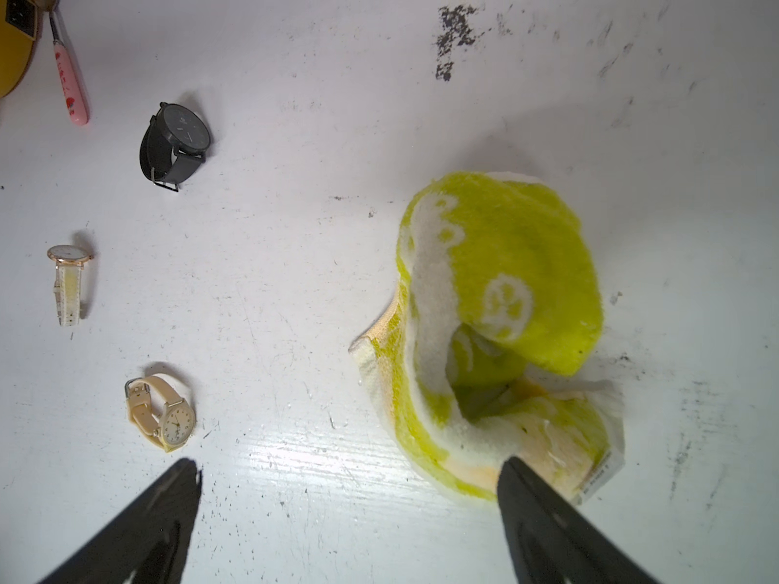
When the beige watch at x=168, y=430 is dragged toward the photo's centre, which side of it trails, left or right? left
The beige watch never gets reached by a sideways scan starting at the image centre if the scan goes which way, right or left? right
